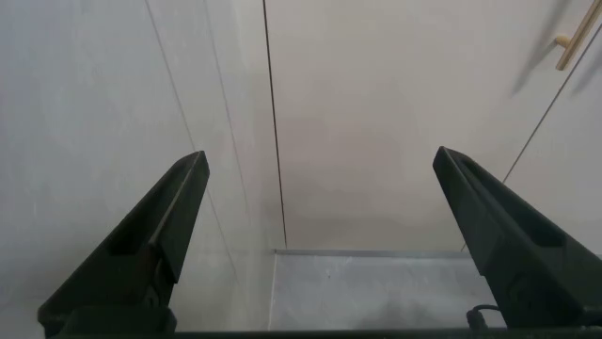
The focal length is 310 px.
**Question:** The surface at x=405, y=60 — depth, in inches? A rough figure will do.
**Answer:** Around 18 inches.

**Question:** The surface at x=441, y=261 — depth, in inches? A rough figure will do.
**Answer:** Around 33 inches.

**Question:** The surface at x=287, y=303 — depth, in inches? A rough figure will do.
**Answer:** Around 29 inches.

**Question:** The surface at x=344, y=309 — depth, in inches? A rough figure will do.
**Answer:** Around 29 inches.

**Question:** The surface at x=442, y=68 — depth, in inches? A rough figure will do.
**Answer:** Around 19 inches.

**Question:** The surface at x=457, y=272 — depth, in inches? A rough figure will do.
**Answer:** Around 32 inches.

